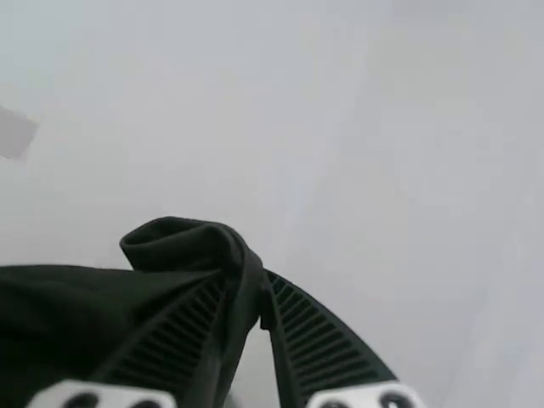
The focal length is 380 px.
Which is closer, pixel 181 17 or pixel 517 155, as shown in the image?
pixel 181 17

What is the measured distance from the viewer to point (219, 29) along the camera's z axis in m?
0.638

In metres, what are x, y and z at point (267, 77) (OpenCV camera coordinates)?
(-0.024, -0.226, 0.686)

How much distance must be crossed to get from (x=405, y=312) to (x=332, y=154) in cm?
31.3

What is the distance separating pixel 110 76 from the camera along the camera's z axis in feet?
1.858

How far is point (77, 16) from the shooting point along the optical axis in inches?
21.04

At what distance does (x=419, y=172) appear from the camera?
708mm

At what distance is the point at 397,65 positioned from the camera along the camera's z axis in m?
0.721

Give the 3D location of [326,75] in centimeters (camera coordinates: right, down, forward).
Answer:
(8.6, -24.0, 71.4)

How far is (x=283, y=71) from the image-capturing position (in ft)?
2.283

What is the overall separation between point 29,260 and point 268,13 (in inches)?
21.72

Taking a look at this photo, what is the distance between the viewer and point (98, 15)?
548 mm

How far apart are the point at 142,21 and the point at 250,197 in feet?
1.066

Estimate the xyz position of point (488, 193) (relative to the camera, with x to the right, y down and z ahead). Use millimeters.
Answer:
(387, -21, 718)

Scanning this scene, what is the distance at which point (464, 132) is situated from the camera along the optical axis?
0.719 metres

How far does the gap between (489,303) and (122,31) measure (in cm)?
76.9

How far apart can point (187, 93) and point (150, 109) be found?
0.065m

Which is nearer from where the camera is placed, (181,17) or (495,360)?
(181,17)

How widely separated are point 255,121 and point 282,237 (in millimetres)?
223

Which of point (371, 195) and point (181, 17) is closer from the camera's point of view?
point (181, 17)

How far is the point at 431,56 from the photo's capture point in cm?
72.0
